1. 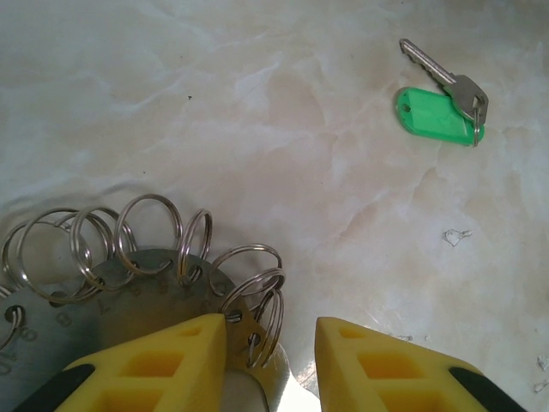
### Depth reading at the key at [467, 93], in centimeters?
15.6

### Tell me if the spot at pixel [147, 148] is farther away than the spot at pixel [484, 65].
No.

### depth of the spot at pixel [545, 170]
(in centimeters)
17.2

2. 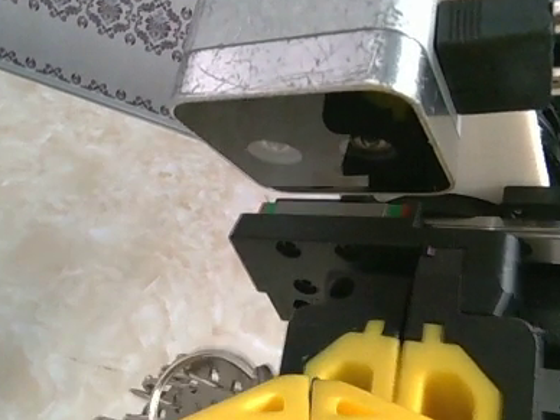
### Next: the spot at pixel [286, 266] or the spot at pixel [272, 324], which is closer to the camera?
spot at pixel [286, 266]

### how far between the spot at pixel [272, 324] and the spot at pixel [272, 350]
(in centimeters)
2.7

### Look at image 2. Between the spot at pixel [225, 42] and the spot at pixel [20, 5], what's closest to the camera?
spot at pixel [225, 42]

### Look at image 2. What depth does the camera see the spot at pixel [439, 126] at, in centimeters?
8.9

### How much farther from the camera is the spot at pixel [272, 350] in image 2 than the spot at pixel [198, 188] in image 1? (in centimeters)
35.5

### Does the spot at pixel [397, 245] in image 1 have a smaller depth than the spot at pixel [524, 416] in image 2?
No.

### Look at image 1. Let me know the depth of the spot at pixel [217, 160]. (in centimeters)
11.3

